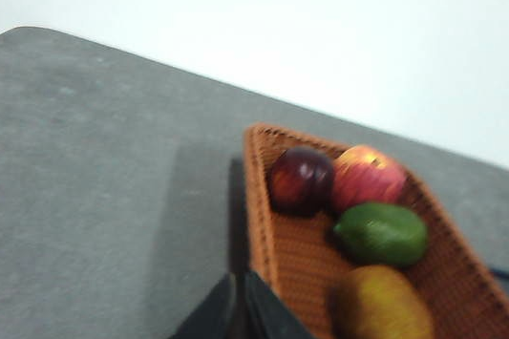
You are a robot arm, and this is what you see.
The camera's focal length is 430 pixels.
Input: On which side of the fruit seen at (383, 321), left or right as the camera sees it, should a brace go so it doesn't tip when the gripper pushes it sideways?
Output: Right
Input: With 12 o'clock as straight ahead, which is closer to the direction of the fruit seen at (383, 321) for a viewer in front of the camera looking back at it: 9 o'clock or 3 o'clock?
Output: 9 o'clock
